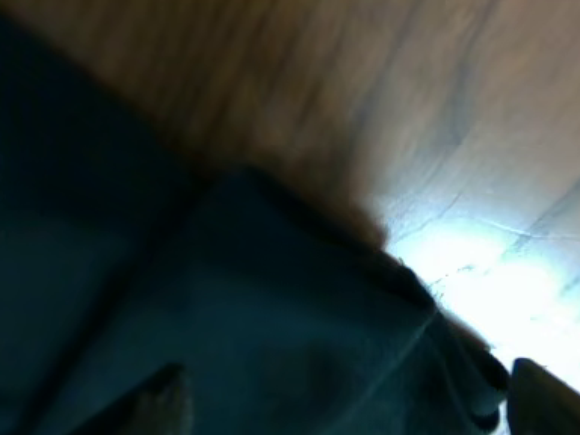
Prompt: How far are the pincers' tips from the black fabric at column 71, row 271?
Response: 0.08 m

